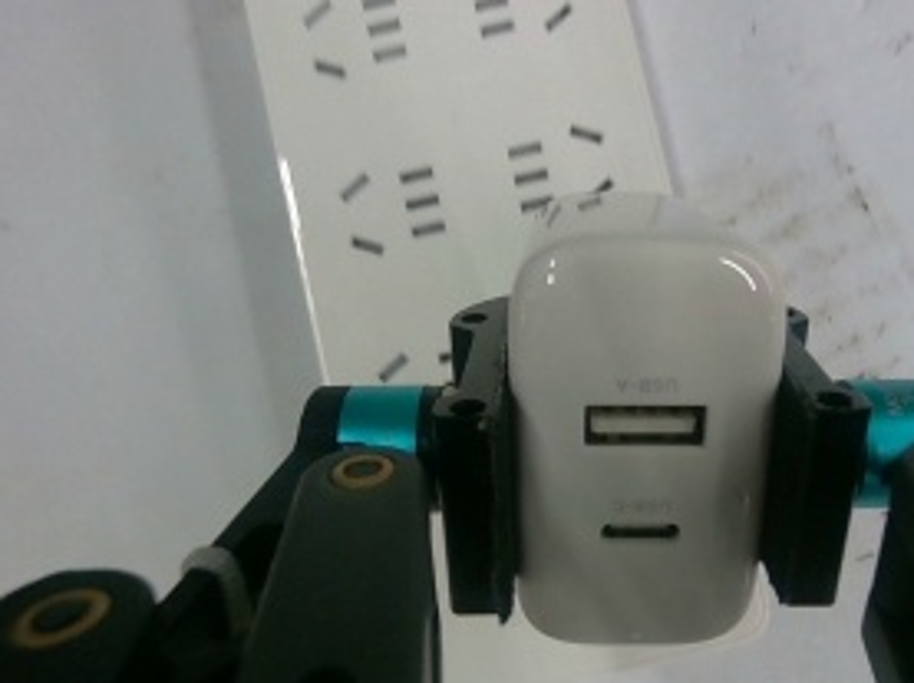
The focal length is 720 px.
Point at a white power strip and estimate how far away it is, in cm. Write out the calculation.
Pixel: (460, 107)
Edges: (291, 202), (656, 123)
Apparent size = √((656 - 291)² + (202 - 123)²) = 373 px
Physical size ≈ 8.4 cm
Depth = focal length × physical size / apparent size = 720 × 8.4 / 373 = 16.2 cm
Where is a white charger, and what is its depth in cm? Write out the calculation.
Pixel: (648, 311)
Edges: (519, 419), (770, 419)
Apparent size = 770 - 519 = 251 px
Physical size ≈ 3.2 cm
Depth = focal length × physical size / apparent size = 720 × 3.2 / 251 = 9.2 cm
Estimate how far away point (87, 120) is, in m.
0.194
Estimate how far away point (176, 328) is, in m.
0.191
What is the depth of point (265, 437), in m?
0.190
